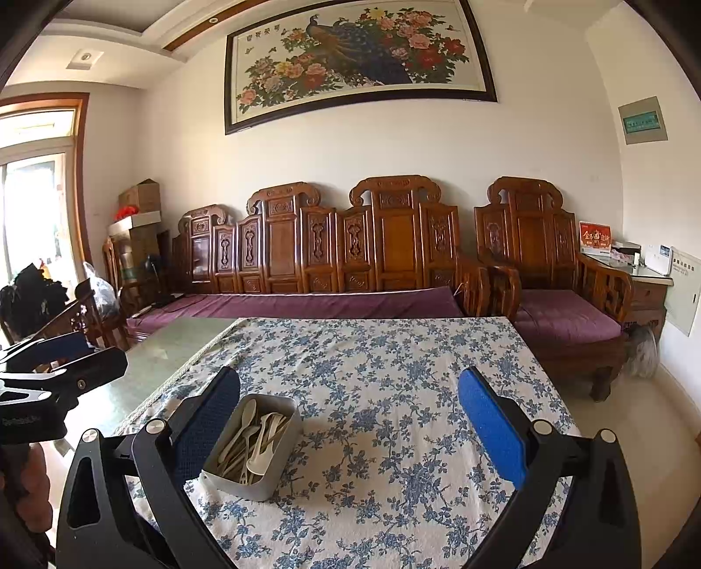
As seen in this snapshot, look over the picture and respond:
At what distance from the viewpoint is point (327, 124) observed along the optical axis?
1.412 meters

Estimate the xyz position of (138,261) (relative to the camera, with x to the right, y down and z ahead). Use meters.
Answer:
(-1.617, -0.262, 1.600)

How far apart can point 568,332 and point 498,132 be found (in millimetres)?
1177

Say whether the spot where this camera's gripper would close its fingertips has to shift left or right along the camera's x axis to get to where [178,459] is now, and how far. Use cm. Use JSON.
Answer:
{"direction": "left", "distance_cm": 5.5}

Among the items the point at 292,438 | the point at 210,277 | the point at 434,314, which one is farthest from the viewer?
the point at 210,277

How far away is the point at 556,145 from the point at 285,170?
176.6 cm

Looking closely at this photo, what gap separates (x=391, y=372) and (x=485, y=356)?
256 millimetres

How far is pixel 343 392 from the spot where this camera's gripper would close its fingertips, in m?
0.471

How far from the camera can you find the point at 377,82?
124.1 cm

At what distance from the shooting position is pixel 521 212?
127.2 cm

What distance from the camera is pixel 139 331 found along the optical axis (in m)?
1.359

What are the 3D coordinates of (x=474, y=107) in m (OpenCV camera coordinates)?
(0.743, -1.114, 1.182)

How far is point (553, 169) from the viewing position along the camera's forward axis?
117.1 cm

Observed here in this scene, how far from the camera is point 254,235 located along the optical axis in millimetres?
1672

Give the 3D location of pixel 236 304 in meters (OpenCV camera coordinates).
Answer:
(-0.670, 0.055, 1.509)

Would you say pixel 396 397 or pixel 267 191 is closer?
pixel 396 397

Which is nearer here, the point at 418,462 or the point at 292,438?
the point at 418,462

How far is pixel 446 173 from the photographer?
4.494ft

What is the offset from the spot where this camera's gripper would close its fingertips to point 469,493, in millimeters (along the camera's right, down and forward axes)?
(178, 256, 161)

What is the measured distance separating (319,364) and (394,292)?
0.847 metres

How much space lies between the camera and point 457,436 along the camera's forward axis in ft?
1.331

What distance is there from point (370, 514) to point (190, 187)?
225.0 centimetres

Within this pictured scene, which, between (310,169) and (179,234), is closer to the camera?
(310,169)

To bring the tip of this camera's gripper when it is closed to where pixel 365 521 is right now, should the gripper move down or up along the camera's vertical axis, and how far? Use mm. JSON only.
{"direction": "down", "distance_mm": 277}

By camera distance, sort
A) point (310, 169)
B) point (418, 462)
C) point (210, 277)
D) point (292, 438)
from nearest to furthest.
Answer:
point (418, 462) < point (292, 438) < point (310, 169) < point (210, 277)

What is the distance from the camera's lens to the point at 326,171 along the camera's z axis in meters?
1.516

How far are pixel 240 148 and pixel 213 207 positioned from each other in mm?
469
